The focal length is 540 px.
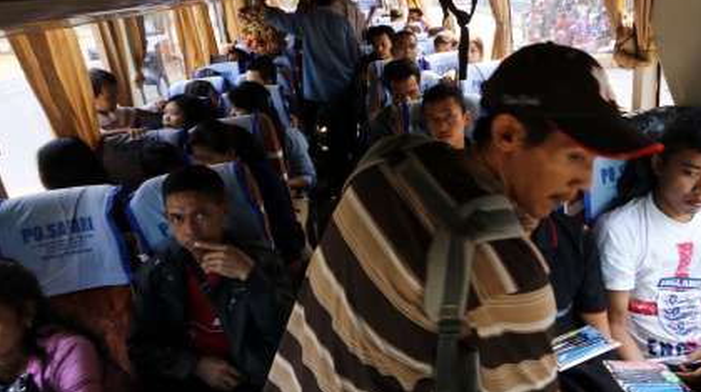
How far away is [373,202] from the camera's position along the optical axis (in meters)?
1.14

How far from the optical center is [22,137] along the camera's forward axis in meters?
9.13

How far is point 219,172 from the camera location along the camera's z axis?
8.49 ft

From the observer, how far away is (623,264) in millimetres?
2132

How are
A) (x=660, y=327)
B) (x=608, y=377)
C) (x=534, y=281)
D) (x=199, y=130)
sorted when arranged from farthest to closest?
(x=199, y=130)
(x=660, y=327)
(x=608, y=377)
(x=534, y=281)

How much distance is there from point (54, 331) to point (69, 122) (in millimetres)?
3306

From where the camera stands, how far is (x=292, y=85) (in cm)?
777

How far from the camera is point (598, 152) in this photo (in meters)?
1.02

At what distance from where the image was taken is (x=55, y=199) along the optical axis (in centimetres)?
250

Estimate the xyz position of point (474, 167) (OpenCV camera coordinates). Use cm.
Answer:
(27, -6, 115)

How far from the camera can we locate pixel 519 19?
8073 millimetres

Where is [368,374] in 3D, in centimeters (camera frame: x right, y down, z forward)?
(4, 39, 118)

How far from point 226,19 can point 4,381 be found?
11.7m

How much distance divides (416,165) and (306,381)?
61 cm

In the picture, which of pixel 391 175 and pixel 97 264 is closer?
pixel 391 175

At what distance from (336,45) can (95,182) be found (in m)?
3.00

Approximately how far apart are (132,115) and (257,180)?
9.91 feet

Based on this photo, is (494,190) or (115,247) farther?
(115,247)

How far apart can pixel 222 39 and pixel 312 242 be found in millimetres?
9459

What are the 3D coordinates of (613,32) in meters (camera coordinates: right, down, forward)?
(2.00, -1.25, 4.04)

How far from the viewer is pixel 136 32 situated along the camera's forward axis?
7446mm

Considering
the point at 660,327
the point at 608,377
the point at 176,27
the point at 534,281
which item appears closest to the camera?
the point at 534,281

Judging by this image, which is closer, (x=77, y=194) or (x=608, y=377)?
(x=608, y=377)
